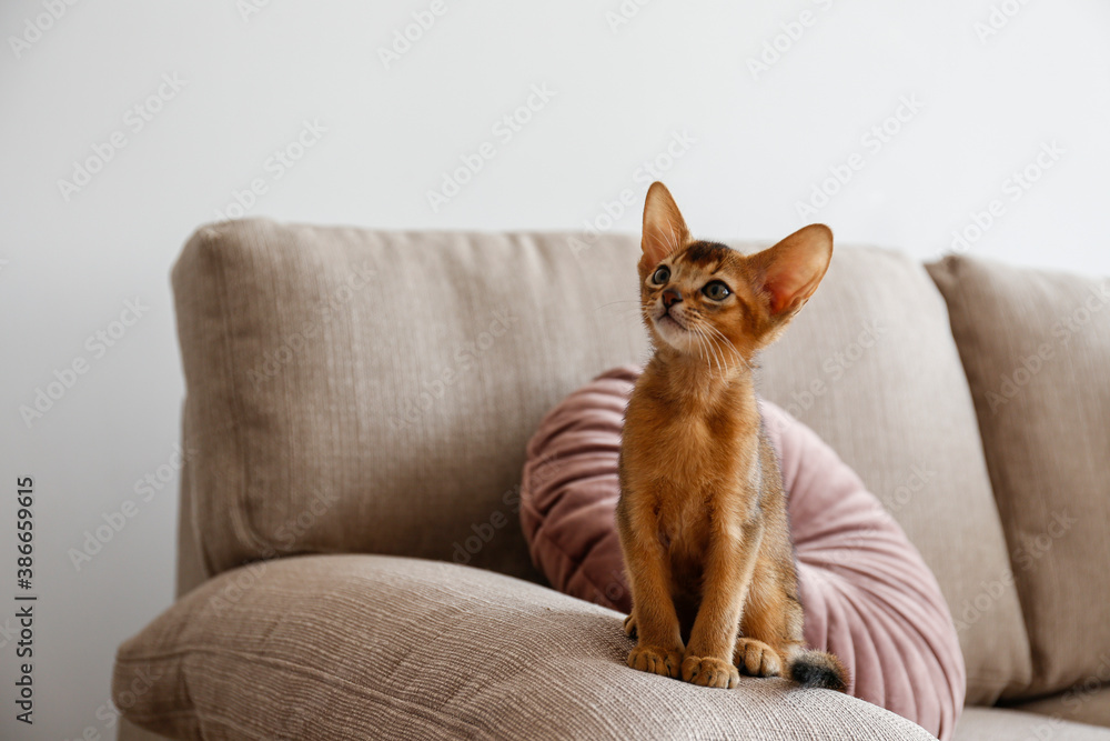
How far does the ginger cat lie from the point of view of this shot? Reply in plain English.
Around 622 millimetres.
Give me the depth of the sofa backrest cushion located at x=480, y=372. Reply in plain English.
Somewhere near 979 millimetres.
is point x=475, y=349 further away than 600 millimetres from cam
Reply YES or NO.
YES
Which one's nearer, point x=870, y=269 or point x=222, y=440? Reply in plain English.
Point x=222, y=440 is nearer the lens.
